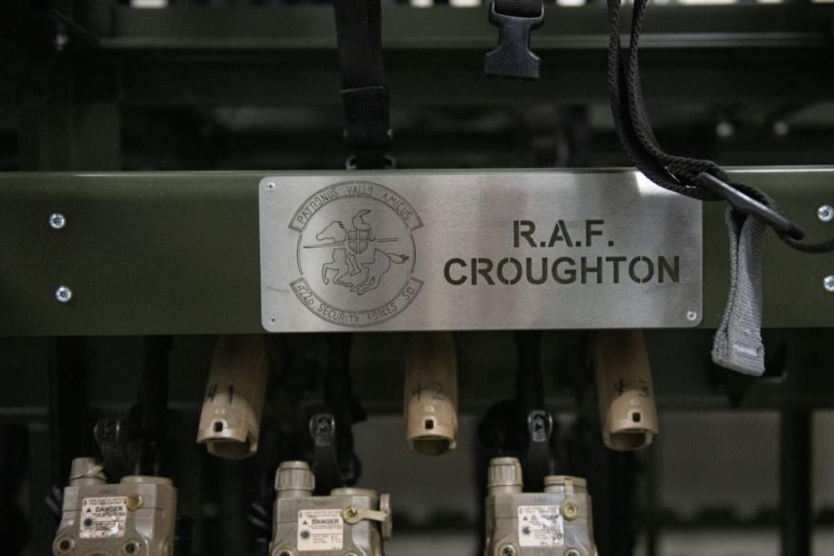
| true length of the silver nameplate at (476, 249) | 281 mm |
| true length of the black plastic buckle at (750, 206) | 73 mm |
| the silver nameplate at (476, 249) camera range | 814 mm |
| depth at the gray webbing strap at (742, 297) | 782 mm |
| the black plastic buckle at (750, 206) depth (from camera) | 767 mm |
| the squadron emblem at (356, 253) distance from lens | 812 mm |
